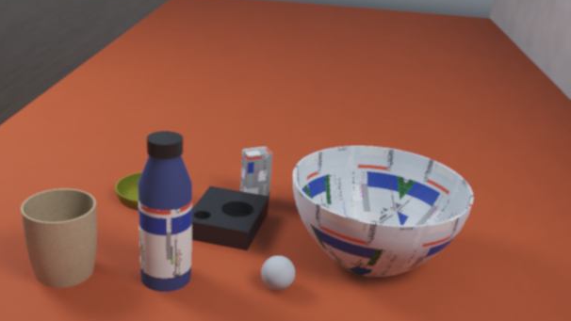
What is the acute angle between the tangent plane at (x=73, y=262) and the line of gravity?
6°
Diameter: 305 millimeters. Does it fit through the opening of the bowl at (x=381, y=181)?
no
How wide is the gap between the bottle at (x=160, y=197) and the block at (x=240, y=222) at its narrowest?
45 millimeters
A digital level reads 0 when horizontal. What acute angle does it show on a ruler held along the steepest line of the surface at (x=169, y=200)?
89°
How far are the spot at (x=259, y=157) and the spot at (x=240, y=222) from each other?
90 millimeters
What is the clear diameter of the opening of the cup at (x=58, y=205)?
59 millimeters
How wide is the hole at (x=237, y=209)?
34 millimeters
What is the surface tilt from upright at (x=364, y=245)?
18°
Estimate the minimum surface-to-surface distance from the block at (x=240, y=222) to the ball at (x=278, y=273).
50 millimeters
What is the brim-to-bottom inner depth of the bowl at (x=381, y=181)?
82 millimeters
